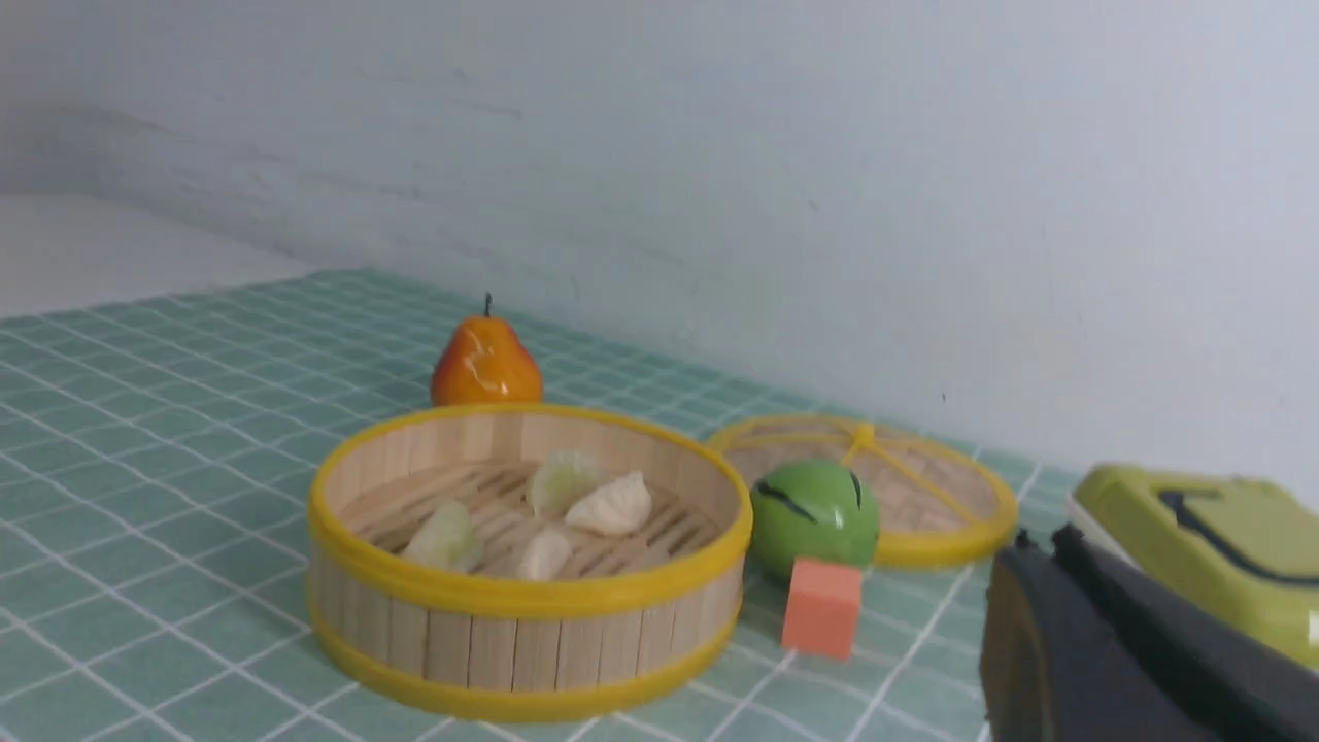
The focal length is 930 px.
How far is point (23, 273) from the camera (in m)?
1.048
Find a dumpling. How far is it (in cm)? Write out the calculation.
Position in the image: (611, 511)
Edges: (577, 528), (649, 492)
Span in the image = √((649 − 577)² + (528 − 492)²) = 80 px
Physical span ≈ 4.5 cm
Distance = focal length × physical span ÷ span in the image = 930 × 4.5 ÷ 80 = 52.3 cm
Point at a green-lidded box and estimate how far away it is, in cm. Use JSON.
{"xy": [1216, 534], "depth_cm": 46.1}
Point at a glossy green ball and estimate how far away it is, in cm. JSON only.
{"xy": [812, 503], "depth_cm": 51.8}
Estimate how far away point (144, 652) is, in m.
0.445
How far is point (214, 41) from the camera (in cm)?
119.1
